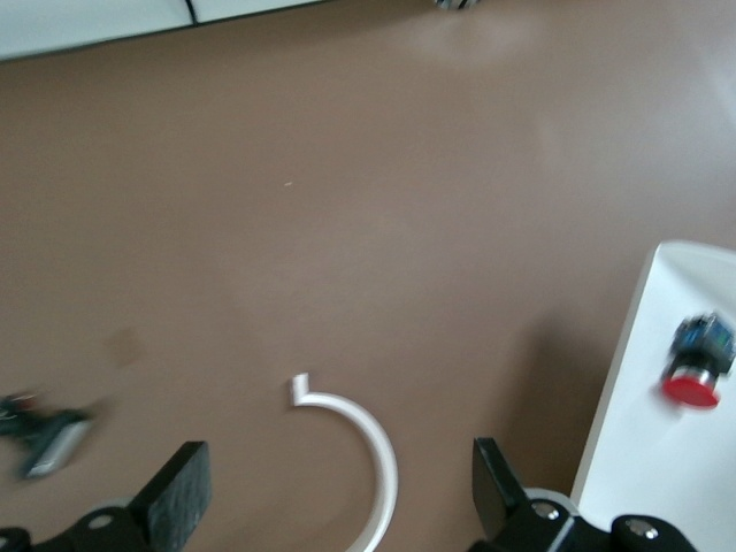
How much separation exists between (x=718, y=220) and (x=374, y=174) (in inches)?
21.32

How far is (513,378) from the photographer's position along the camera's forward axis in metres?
0.490

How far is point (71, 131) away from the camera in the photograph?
402 mm

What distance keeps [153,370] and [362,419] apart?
0.189 meters

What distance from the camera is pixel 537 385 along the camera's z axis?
49.8 cm

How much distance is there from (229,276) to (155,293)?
6.5 cm

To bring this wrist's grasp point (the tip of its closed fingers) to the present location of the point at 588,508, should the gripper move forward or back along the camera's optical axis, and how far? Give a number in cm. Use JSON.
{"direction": "forward", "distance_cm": 15.5}

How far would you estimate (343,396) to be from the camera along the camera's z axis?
16.81 inches

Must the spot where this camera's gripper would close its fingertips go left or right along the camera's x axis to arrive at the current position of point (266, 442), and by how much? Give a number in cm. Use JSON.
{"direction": "left", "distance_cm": 8.4}

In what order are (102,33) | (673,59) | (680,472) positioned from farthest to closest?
(673,59) > (102,33) > (680,472)

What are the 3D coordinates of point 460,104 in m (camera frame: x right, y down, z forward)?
(0.111, -0.220, 0.553)

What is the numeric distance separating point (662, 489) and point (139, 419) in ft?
1.393

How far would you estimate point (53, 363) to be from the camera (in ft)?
1.176

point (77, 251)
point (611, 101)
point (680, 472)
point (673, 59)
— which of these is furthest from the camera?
point (673, 59)

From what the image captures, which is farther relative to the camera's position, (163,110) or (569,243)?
(569,243)

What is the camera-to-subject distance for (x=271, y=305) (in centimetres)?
42.5

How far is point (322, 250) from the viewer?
1.489 ft

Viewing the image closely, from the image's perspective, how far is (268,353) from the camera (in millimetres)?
414

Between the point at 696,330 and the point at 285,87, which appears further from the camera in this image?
the point at 285,87

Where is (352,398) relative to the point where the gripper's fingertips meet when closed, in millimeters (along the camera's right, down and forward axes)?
(-8, 51, 265)

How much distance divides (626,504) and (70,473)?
1.402 ft

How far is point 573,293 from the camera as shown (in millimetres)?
543

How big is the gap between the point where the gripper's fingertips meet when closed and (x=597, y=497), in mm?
257

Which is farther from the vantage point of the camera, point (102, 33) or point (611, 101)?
point (611, 101)

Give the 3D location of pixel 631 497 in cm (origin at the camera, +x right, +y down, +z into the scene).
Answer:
(19.7, 16.4, 33.4)

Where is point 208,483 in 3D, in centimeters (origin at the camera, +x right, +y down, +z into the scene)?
(-5.6, 6.9, 15.1)

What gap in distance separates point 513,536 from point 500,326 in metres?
0.422
